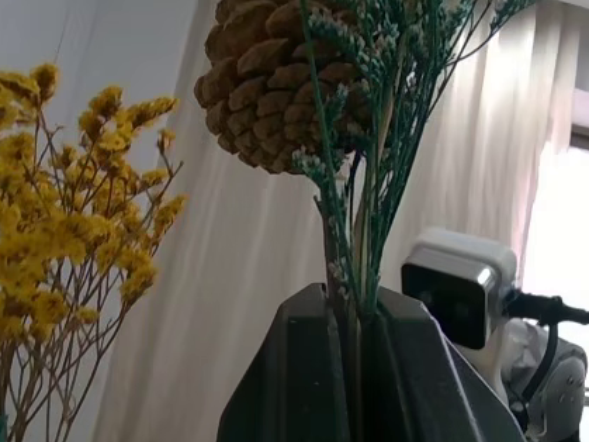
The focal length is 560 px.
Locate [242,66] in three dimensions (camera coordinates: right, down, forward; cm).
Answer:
(-0.9, -2.6, 9.6)

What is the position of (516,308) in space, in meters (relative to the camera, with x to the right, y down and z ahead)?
(0.098, 0.039, 0.243)

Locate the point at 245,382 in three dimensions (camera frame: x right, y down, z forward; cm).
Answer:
(-0.6, 2.0, 6.8)

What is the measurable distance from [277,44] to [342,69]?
11 mm

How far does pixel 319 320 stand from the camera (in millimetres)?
76

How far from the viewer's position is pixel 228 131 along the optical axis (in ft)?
0.357

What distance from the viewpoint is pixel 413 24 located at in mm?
86

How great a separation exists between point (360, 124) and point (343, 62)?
1.1 centimetres

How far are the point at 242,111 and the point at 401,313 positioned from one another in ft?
0.152

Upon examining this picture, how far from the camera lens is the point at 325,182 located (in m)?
0.089

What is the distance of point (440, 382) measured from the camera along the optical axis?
6.5 centimetres

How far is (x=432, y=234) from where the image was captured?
0.831ft

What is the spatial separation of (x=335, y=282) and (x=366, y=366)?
1.6 centimetres

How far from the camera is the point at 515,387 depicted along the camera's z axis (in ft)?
1.040

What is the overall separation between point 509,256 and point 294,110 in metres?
0.176

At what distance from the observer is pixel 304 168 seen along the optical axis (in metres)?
0.092

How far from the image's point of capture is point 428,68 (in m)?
0.087

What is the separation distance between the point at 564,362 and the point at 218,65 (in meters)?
0.296
